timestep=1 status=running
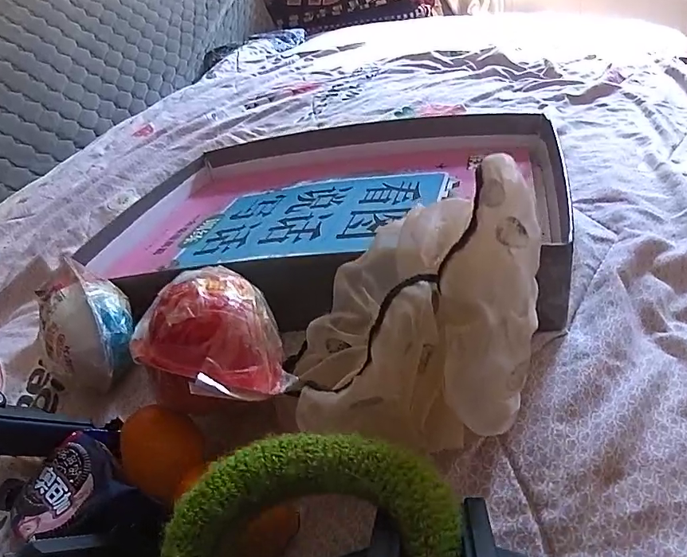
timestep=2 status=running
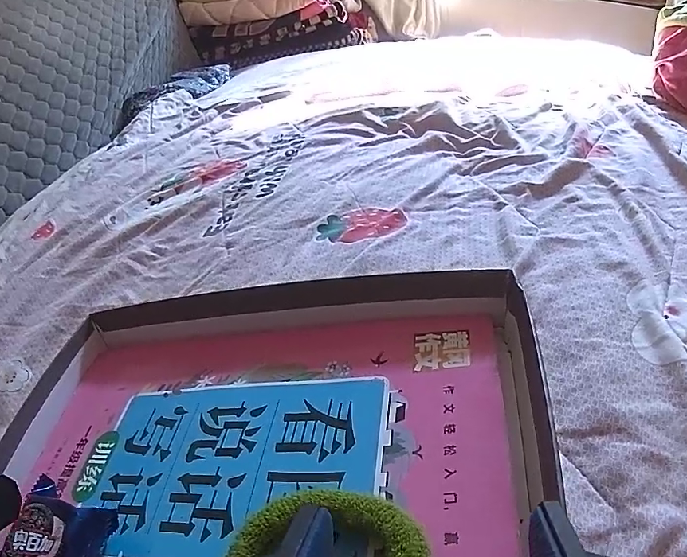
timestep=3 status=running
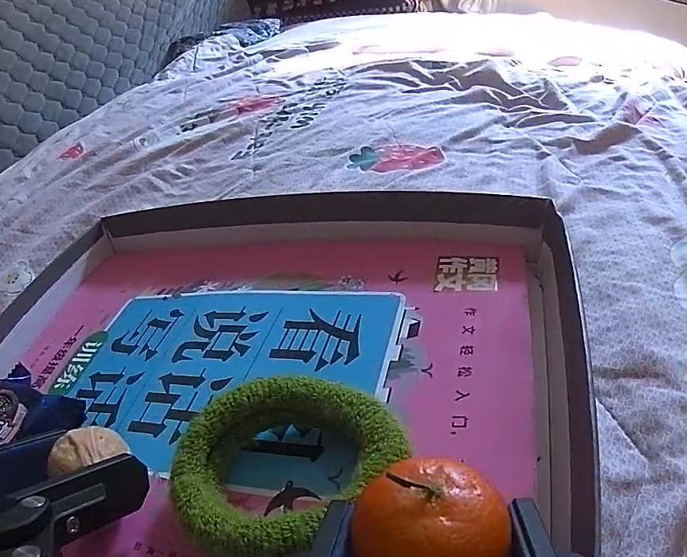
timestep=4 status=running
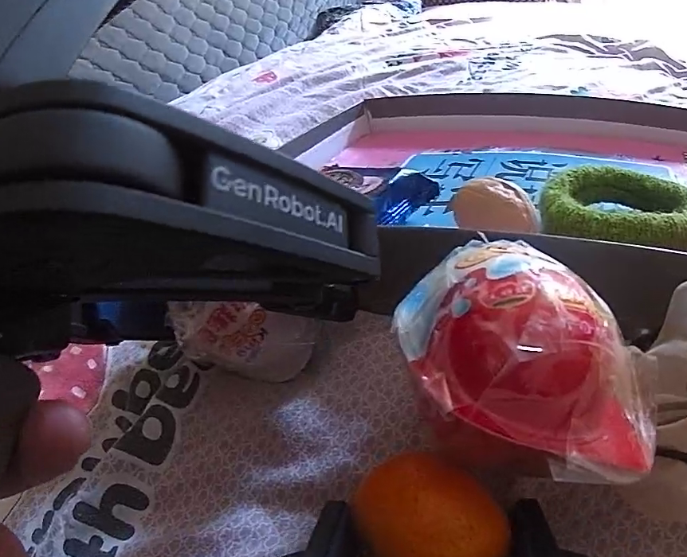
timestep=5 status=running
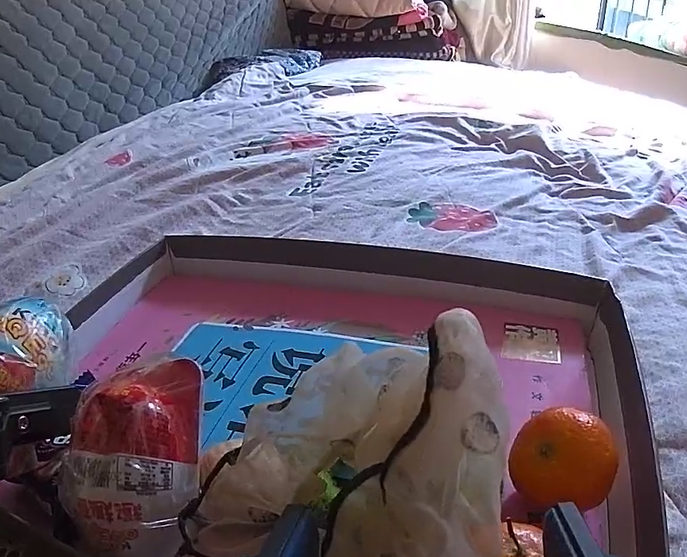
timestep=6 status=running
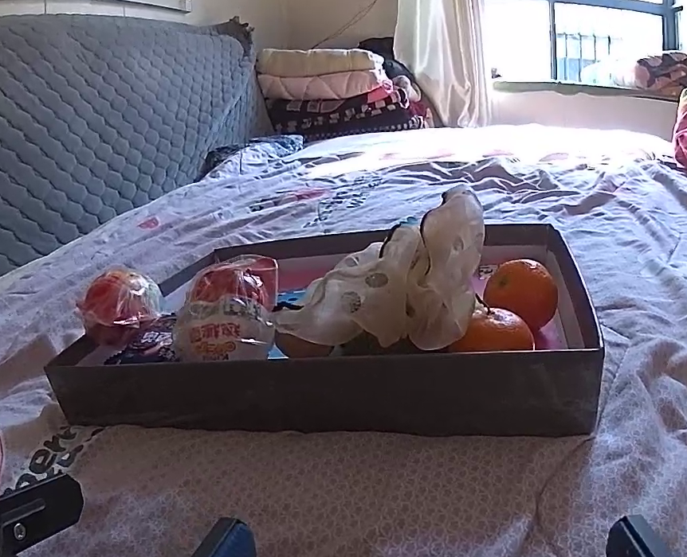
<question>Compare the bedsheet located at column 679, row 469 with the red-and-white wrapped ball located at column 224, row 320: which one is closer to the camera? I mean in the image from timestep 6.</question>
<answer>The bedsheet.</answer>
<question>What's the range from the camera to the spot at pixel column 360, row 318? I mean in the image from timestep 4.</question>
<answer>0.180 meters.</answer>
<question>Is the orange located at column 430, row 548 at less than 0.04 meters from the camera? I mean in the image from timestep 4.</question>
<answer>No.</answer>
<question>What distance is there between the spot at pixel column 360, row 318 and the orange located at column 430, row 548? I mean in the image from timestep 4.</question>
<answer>0.102 meters.</answer>
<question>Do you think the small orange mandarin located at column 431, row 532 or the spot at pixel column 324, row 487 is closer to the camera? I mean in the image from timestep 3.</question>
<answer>The small orange mandarin located at column 431, row 532.</answer>
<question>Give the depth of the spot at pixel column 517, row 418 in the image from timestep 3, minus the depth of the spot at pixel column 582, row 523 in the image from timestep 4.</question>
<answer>0.060 meters.</answer>
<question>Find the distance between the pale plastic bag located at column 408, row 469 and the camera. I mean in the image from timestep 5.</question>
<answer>0.098 meters.</answer>
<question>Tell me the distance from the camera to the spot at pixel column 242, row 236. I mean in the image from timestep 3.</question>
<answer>0.300 meters.</answer>
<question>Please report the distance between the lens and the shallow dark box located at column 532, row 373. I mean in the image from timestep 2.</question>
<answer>0.203 meters.</answer>
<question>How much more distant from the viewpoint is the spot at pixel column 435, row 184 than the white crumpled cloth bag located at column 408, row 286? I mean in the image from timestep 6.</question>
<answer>0.518 meters.</answer>
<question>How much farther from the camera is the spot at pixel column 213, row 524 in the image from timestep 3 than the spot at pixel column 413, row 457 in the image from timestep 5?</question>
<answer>0.024 meters.</answer>
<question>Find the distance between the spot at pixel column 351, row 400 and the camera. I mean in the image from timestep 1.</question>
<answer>0.128 meters.</answer>
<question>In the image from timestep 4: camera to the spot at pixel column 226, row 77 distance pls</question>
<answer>0.788 meters.</answer>
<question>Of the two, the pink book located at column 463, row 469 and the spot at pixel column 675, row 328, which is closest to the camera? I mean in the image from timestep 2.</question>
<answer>The pink book located at column 463, row 469.</answer>
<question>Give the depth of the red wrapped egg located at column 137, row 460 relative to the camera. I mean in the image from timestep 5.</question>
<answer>0.133 meters.</answer>
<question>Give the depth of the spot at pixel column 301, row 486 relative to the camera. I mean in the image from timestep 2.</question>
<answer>0.203 meters.</answer>
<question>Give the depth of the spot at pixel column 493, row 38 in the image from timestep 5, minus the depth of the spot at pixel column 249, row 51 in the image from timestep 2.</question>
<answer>0.491 meters.</answer>
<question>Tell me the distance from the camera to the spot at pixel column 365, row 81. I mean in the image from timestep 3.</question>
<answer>0.589 meters.</answer>
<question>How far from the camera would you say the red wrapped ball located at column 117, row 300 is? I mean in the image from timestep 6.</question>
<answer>0.274 meters.</answer>
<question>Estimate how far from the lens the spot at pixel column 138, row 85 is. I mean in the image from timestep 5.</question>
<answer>1.005 meters.</answer>
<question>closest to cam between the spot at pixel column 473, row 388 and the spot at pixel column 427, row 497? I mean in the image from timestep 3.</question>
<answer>The spot at pixel column 427, row 497.</answer>
